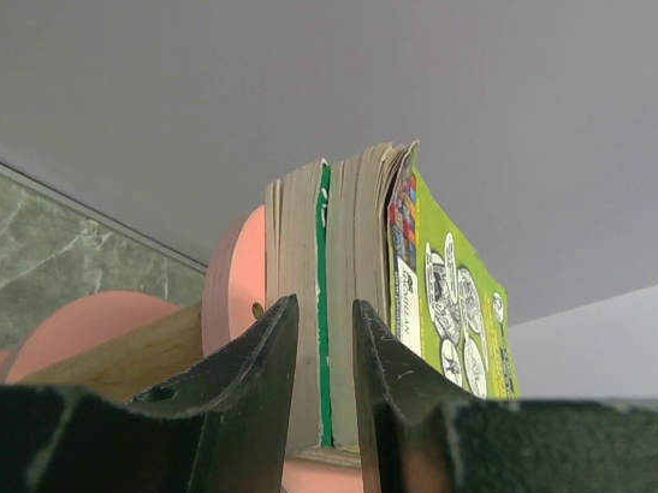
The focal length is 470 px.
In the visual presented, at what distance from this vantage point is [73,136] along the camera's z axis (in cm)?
51.2

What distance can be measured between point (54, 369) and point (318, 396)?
0.159m

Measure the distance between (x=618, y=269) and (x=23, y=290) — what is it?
2.852 feet

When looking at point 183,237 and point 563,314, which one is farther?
point 563,314

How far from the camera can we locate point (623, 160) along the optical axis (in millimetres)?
576

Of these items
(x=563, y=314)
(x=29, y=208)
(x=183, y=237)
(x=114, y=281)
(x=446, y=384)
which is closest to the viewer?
(x=446, y=384)

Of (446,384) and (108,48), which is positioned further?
(108,48)

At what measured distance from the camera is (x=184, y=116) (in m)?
0.495

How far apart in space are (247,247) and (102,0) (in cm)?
31.0

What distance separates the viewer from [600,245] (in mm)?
731

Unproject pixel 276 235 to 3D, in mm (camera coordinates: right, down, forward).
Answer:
(-24, -5, 219)

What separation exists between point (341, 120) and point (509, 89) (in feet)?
0.582

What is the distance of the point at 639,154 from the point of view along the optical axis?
0.569 meters

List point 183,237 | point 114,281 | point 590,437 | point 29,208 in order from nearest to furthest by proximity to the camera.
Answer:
point 590,437 < point 29,208 < point 114,281 < point 183,237

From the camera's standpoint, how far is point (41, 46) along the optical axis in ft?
1.393

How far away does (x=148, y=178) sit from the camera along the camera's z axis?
0.568 m

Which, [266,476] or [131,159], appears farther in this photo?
[131,159]

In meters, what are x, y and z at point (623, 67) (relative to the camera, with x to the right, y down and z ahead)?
(0.299, -0.181, 0.466)

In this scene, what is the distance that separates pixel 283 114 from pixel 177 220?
23.3 centimetres

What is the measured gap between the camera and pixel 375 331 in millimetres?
110

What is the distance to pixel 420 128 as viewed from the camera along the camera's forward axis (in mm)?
515

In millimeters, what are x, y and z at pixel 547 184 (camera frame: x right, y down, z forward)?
(287, -81, 608)

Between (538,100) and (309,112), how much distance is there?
0.801 feet
